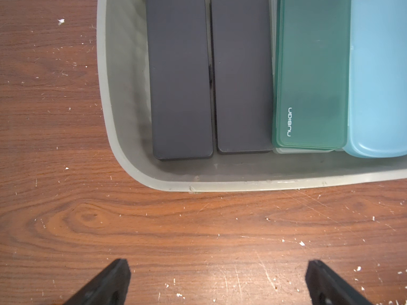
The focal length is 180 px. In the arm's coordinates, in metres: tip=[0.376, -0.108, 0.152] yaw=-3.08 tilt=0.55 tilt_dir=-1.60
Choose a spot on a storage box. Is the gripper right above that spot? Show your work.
Storage box: pixel (238, 183)
Where the gripper would land: (211, 207)
Error right in the picture ≈ 0.024 m
Error up in the picture ≈ 0.033 m
Picture right, in the arm's axes = (cos(yaw), sin(yaw)) = (cos(-3.08), sin(-3.08)) = (-0.998, -0.062)
Picture up, in the arm's axes = (-sin(yaw), cos(yaw)) = (0.062, -0.998)
Move = error right × picture right + error up × picture up = 0.024 × (-0.998, -0.062) + 0.033 × (0.062, -0.998) = (-0.022, -0.034) m
New position = tip + move = (0.376, -0.108) + (-0.022, -0.034) = (0.354, -0.142) m
Distance to move = √((-0.022)² + (-0.034)²) = 0.040 m
Lined up (within 0.02 m)? 0.040 ≥ 0.02, so no
